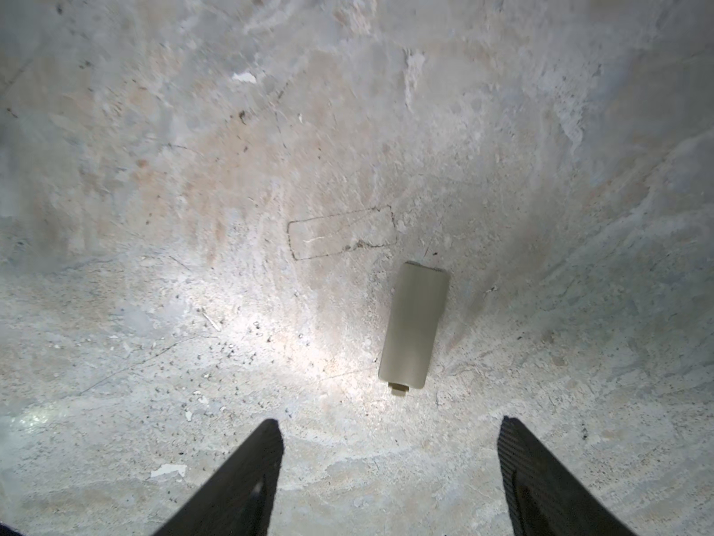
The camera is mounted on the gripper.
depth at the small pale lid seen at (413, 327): 14.8 cm
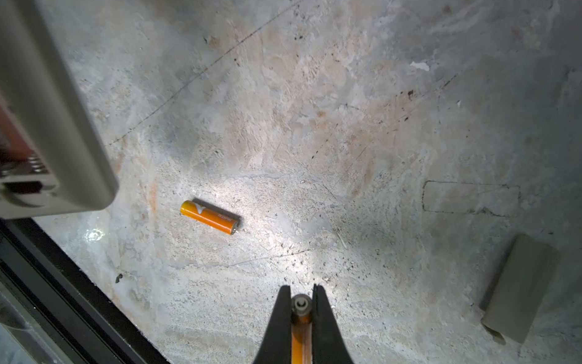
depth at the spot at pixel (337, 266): 14.5 cm
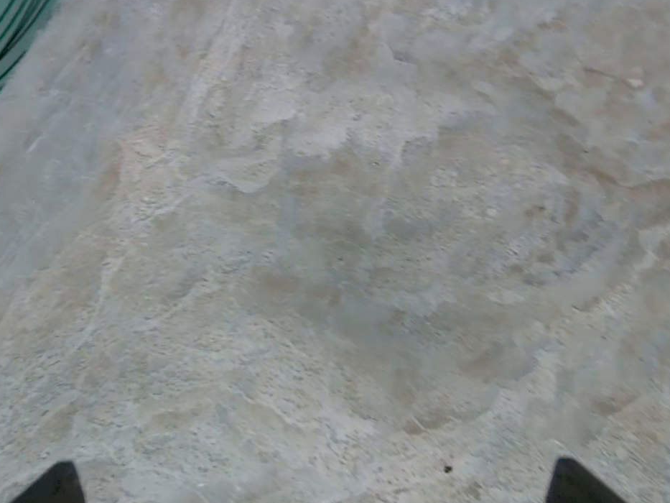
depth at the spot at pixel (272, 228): 27.3 cm
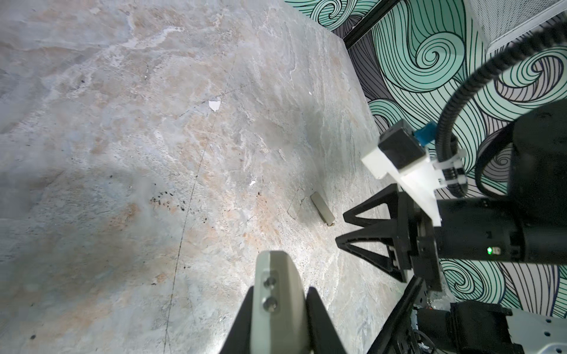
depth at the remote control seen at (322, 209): 34.3 cm
